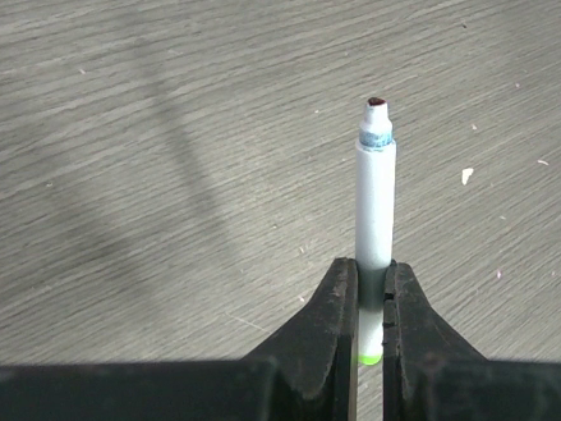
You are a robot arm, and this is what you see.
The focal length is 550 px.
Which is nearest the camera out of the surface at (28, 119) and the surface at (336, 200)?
The surface at (28, 119)

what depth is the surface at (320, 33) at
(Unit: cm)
About 25.5 cm

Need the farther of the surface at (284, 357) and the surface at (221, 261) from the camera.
The surface at (221, 261)

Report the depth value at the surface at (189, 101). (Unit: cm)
About 23.2 cm

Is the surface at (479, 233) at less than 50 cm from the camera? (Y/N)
Y

